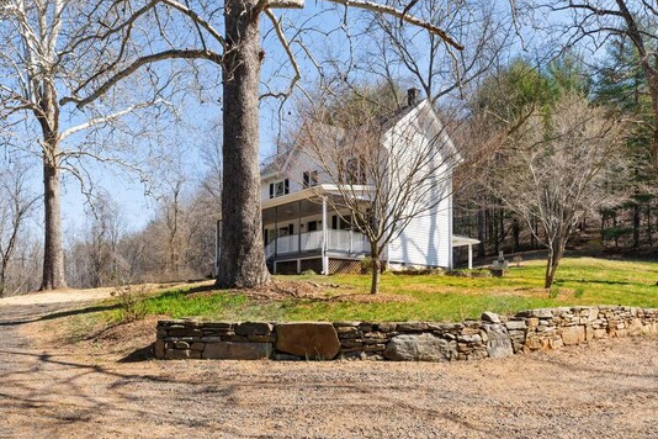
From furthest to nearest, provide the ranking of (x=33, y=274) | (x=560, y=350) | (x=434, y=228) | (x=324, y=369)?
1. (x=33, y=274)
2. (x=434, y=228)
3. (x=560, y=350)
4. (x=324, y=369)

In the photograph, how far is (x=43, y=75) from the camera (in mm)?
9384

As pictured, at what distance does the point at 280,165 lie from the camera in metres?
15.1

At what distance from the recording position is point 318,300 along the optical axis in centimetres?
899

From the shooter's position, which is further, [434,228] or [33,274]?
[33,274]

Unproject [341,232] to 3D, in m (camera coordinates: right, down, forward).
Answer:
(0.43, 0.43, 20.48)

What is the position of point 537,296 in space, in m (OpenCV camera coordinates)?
(3.77, 1.39, 11.15)

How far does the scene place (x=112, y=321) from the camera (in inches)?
368

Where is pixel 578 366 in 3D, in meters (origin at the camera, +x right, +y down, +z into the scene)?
(3.08, 1.82, 7.63)

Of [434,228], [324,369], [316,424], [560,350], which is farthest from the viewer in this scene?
[434,228]

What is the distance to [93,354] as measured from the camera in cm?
793

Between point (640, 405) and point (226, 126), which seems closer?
point (640, 405)

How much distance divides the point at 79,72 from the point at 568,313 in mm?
8538

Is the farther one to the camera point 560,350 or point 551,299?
point 551,299

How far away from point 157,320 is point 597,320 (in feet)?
21.9

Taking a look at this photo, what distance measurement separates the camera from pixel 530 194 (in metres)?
14.6

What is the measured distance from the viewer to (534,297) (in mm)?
10623

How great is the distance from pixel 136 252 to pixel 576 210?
3902 cm

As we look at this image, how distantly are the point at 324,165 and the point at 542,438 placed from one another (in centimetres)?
610

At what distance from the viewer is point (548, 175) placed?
45.3 ft

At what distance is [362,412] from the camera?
5497 millimetres

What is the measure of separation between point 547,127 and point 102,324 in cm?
1848

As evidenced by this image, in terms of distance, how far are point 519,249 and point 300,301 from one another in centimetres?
3307
